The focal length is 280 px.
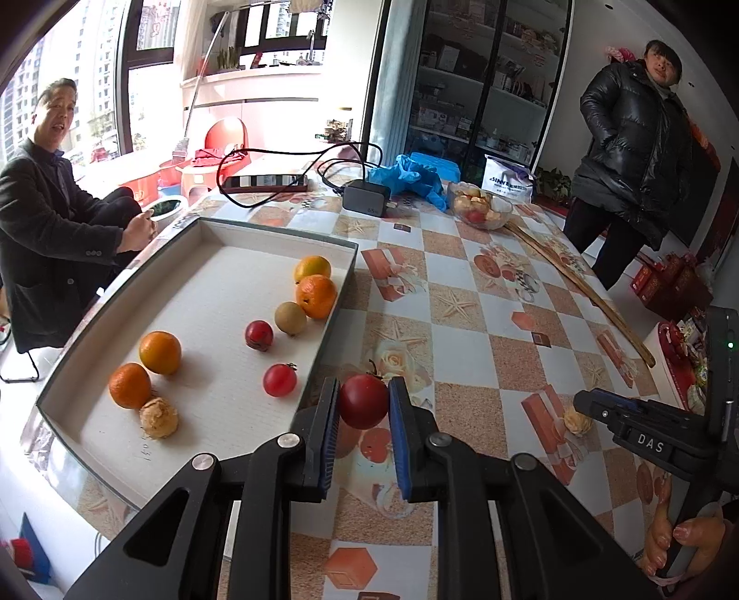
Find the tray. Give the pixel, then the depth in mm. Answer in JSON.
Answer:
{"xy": [277, 236], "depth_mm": 295}

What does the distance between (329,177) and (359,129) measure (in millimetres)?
991

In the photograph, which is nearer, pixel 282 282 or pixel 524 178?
pixel 282 282

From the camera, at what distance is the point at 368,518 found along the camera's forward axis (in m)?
0.14

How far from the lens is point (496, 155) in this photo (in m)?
1.52

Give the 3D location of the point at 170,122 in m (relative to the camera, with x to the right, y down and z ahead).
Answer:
(-1.373, -1.379, 1.326)

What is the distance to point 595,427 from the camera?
19.7 cm

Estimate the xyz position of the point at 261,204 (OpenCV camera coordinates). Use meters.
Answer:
(-0.159, -0.174, 0.404)

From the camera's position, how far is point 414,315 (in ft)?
0.89

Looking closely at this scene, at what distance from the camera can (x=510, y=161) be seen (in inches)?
59.55

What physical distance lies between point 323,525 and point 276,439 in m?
0.11

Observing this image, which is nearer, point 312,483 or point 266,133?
point 312,483

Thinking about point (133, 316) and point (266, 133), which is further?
point (266, 133)

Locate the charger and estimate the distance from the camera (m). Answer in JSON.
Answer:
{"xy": [365, 197], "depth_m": 0.396}

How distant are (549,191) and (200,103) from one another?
2.57 m

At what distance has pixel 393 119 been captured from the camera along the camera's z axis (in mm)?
1276

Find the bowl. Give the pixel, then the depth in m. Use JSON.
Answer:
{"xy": [481, 206], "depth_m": 0.411}

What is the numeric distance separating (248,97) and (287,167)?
143.6 cm

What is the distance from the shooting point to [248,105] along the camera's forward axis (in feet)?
4.41

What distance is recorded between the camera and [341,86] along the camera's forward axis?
3.763ft

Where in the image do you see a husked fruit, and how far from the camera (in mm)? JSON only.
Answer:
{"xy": [158, 417], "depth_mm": 139}
